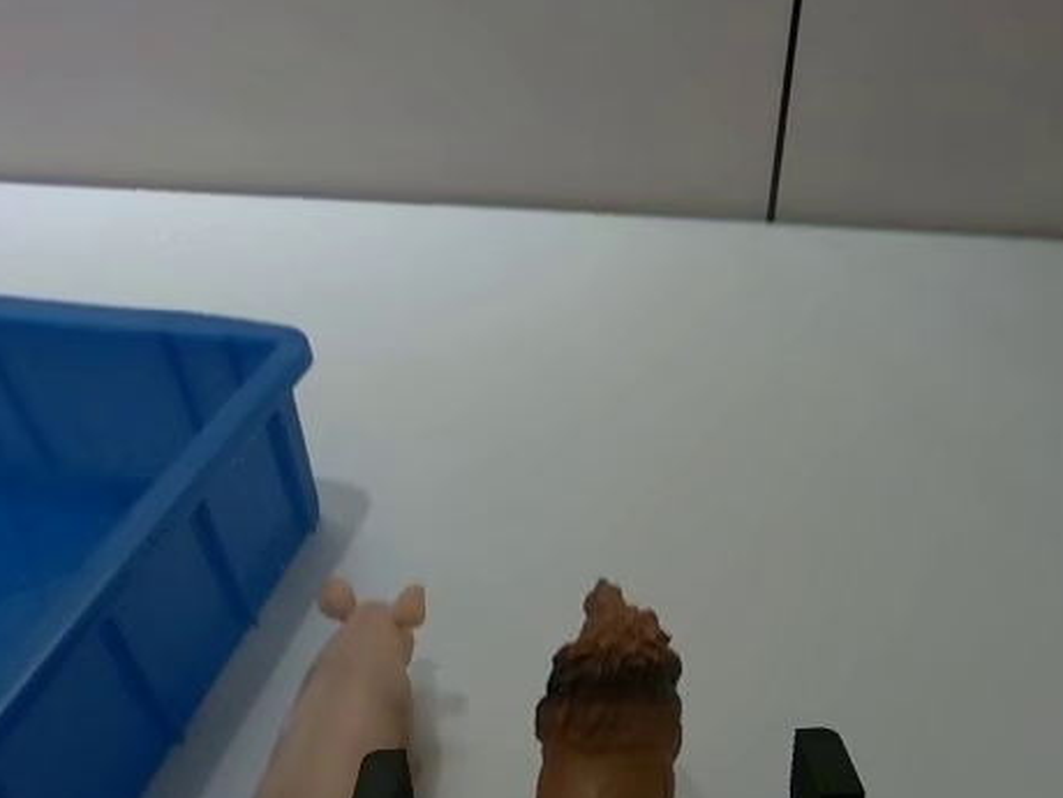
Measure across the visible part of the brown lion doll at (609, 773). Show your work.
Actual span ≈ 2.9 cm
Opposite edges: (540, 767), (674, 780)
Span in the image = √((674 − 540)² + (780 − 767)²) = 135 px
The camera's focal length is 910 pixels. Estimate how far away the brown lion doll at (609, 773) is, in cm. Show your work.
Depth = focal length × actual span ÷ span in the image = 910 × 2.9 ÷ 135 = 19.5 cm
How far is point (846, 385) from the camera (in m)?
0.40
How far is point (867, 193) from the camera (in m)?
0.51
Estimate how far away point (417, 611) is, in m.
0.25
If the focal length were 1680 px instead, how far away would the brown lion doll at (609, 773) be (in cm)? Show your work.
Depth = focal length × actual span ÷ span in the image = 1680 × 2.9 ÷ 135 = 36.1 cm
